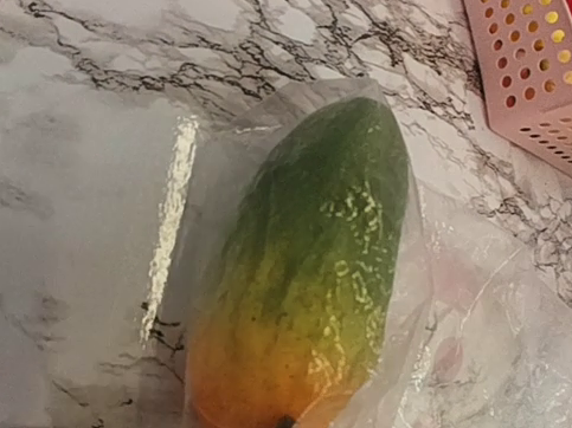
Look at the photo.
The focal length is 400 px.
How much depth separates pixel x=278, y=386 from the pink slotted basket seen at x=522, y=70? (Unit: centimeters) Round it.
about 14cm
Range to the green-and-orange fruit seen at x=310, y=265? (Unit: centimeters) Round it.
about 9cm
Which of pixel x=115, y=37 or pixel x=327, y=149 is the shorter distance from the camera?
pixel x=327, y=149
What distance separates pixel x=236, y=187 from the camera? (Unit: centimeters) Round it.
about 15cm
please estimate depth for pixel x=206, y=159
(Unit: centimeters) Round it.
about 15cm
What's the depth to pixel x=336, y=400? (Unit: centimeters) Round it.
about 9cm
